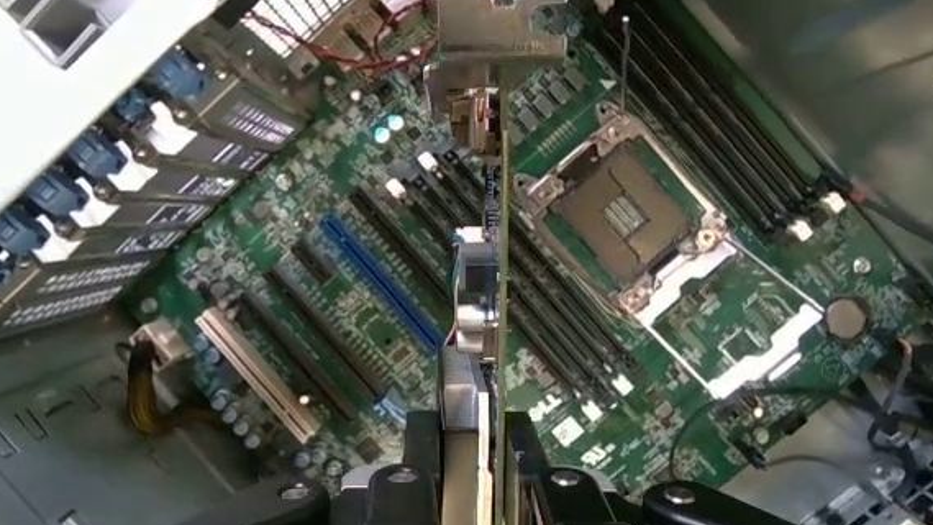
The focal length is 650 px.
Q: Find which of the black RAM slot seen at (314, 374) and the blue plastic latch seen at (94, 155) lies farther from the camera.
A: The black RAM slot is farther.
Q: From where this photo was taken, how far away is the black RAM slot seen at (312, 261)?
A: The black RAM slot seen at (312, 261) sits about 33 centimetres away.
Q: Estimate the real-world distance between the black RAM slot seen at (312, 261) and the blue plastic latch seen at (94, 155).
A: Around 13 centimetres.
